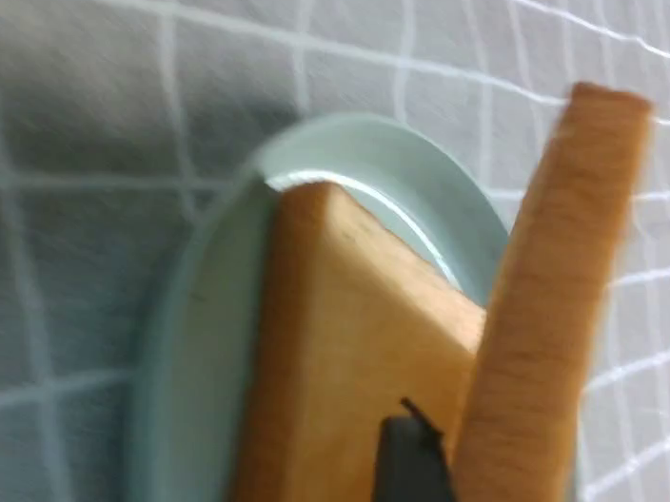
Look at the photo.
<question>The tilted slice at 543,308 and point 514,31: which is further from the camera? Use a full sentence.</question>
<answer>In this photo, of the tilted slice at 543,308 and point 514,31, the more distant one is point 514,31.</answer>
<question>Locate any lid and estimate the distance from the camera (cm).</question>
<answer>I can't spot any lid.</answer>
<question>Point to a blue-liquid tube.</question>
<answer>I can't find the blue-liquid tube in this picture.</answer>
